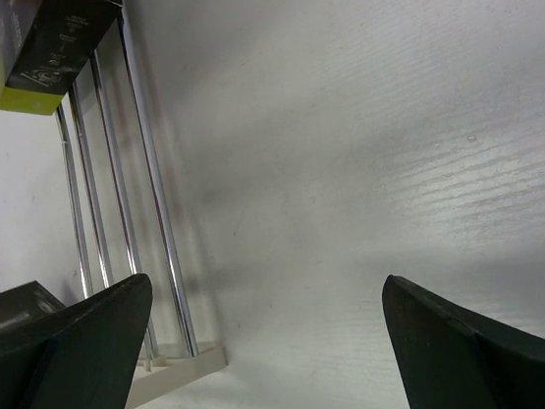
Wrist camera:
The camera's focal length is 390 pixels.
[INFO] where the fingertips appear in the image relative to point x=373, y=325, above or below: above
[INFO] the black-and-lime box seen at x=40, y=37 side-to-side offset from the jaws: 180 mm to the left
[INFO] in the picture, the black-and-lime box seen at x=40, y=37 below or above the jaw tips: above
